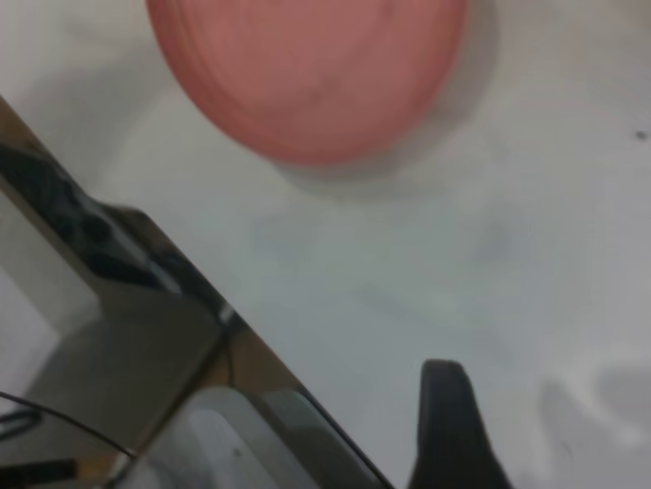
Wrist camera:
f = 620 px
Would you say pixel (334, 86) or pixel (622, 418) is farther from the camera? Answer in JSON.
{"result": "pixel (334, 86)"}

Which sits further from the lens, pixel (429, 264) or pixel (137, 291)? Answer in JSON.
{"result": "pixel (137, 291)"}

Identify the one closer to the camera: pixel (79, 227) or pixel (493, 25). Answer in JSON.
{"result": "pixel (493, 25)"}

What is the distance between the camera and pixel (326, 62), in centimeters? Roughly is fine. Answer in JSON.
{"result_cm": 41}

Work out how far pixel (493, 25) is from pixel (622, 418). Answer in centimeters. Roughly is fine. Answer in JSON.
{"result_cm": 25}

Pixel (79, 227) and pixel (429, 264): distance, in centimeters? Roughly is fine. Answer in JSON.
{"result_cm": 119}

